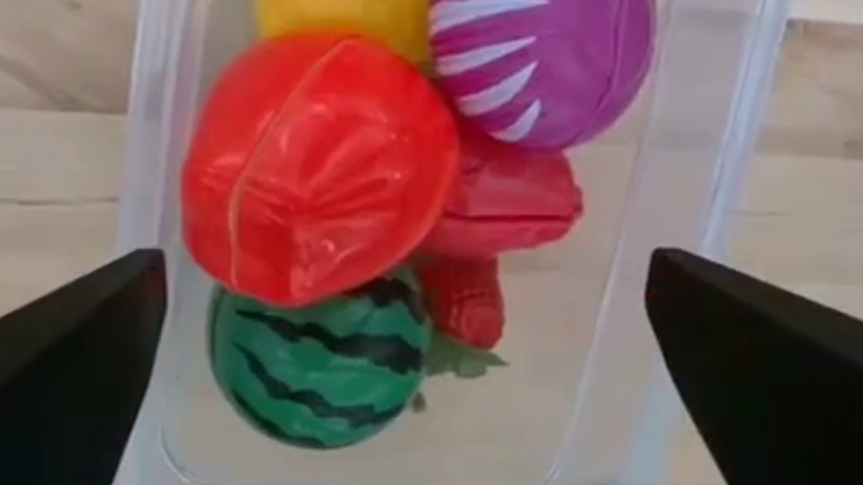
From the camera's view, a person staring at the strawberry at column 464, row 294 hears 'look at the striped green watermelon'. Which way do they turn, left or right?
Left
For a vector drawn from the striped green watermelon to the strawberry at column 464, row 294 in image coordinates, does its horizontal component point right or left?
Right
